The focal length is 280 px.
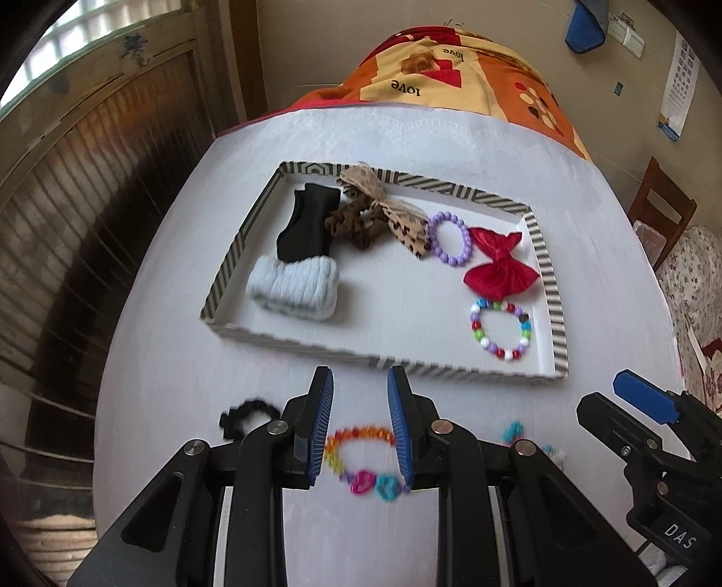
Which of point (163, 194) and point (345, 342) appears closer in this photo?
point (345, 342)

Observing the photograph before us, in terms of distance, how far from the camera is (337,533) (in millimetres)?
162

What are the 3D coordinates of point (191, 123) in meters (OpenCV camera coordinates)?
(-0.358, -0.377, 0.411)

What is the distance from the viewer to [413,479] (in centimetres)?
6.6

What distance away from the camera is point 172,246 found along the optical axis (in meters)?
0.28

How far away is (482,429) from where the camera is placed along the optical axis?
0.21m

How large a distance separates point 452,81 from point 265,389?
1.849 ft

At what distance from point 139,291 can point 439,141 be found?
45.7 centimetres

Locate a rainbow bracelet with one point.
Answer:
(361,461)

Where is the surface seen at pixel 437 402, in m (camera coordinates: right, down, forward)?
(0.064, 0.085, 0.219)

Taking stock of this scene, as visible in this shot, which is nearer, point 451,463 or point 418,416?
point 451,463

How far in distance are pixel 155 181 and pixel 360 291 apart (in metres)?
0.44

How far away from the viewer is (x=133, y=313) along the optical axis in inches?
9.41

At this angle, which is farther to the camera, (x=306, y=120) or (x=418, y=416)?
(x=306, y=120)

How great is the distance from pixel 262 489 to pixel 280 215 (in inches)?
12.14

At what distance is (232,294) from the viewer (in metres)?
0.25

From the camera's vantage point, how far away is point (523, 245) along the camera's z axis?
0.31 meters

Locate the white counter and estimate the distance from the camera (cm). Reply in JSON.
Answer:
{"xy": [181, 361], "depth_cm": 22.1}

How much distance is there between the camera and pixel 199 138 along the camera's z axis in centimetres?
45.8
